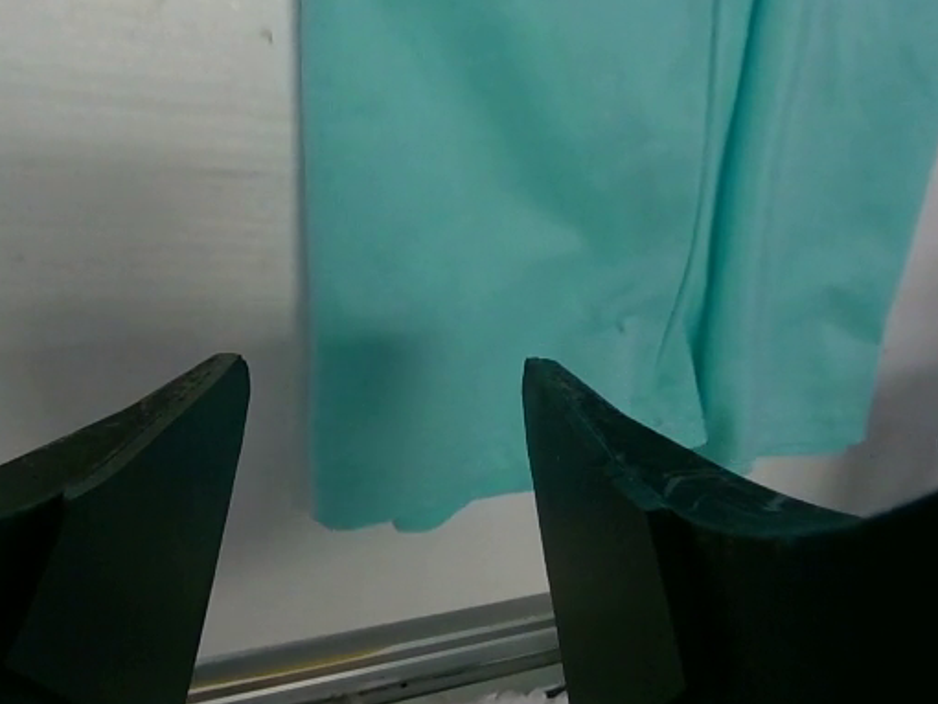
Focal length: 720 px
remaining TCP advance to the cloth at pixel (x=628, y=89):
10 centimetres
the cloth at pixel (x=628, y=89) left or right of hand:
Right
